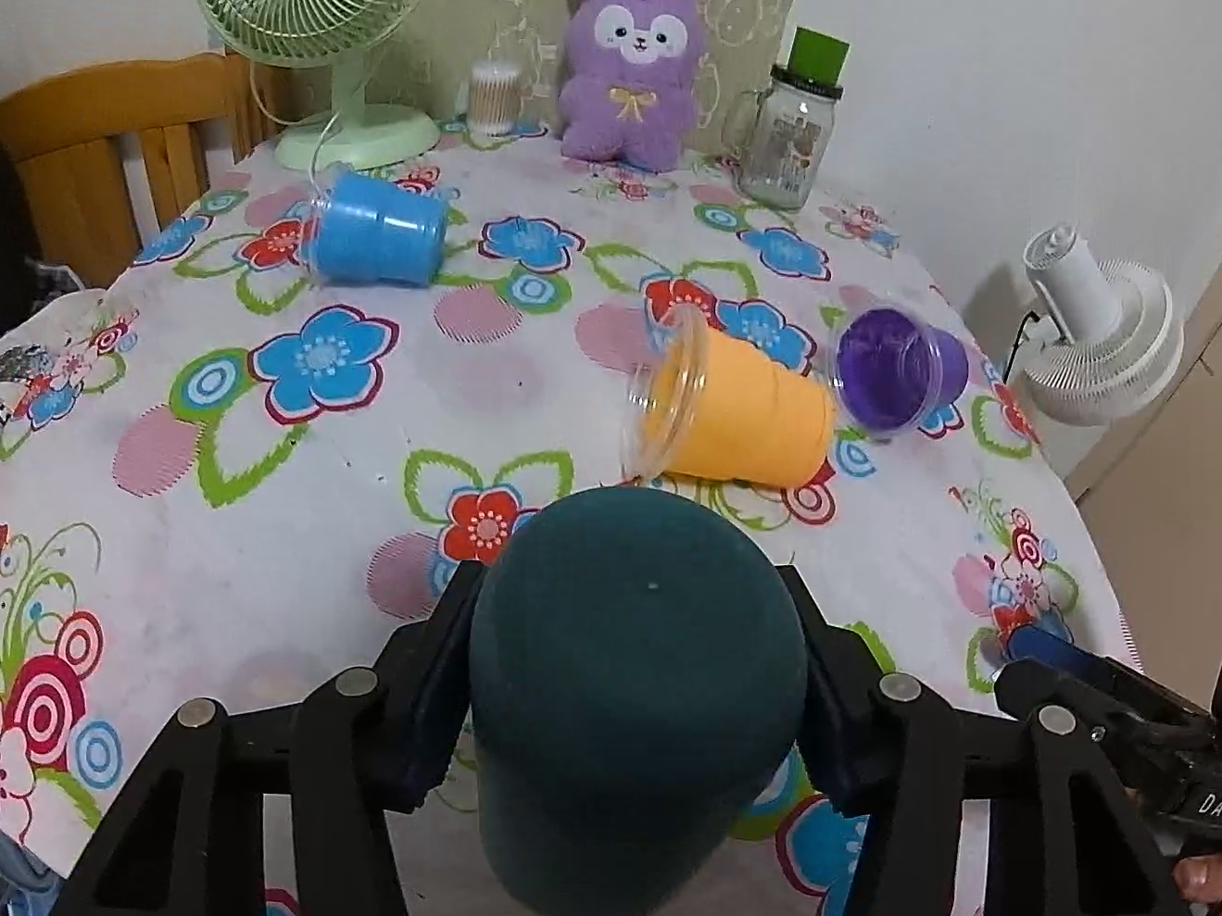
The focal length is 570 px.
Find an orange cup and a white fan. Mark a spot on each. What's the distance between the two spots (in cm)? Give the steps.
Orange cup: pixel (717, 411), depth: about 22.1 cm
White fan: pixel (1088, 311), depth: about 56.3 cm
Difference across the image: about 60.6 cm
Depth difference = 56.3 - 22.1 = 34.2 cm
Distance = sqrt(difference across the image^2 + depth difference^2) = sqrt(60.6^2 + 34.2^2) = 69.6 cm
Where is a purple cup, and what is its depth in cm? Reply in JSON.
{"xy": [897, 366], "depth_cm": 32.7}
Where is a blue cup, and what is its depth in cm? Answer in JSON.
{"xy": [377, 232], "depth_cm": 29.2}
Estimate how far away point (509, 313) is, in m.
0.330
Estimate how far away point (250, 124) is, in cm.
49.5
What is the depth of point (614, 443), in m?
0.275
